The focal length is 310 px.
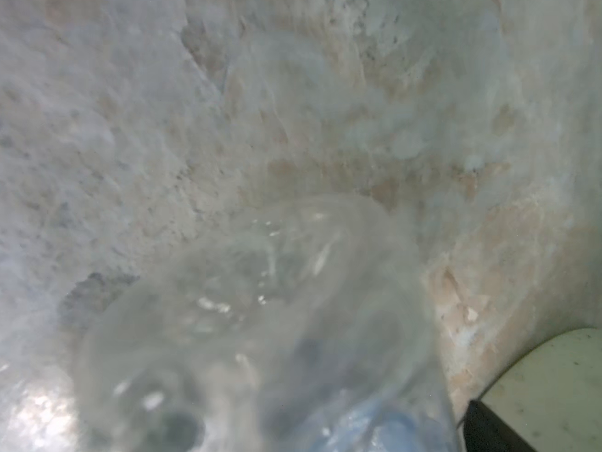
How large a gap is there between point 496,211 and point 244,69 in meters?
0.113

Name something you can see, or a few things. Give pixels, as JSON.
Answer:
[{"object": "bottle", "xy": [269, 348]}]

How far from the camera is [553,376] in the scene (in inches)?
5.33

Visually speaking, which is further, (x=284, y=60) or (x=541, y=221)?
(x=541, y=221)

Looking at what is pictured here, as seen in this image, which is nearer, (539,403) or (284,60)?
(284,60)

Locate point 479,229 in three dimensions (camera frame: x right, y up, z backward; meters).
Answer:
(0.077, -0.002, -0.125)

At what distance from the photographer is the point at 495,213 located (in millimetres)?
127

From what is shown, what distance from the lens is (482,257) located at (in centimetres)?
12.9

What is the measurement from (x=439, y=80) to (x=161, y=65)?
86 millimetres

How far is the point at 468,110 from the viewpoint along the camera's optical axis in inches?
4.40

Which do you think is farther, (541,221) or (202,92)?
(541,221)

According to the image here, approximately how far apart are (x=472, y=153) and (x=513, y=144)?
23mm

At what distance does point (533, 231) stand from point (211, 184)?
14.5 centimetres

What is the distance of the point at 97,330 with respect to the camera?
85mm

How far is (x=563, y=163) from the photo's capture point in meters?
0.136

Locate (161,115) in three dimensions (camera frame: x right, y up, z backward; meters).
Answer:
(-0.034, 0.025, -0.081)

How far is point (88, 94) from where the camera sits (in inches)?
3.00

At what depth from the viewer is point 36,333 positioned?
8.1 centimetres
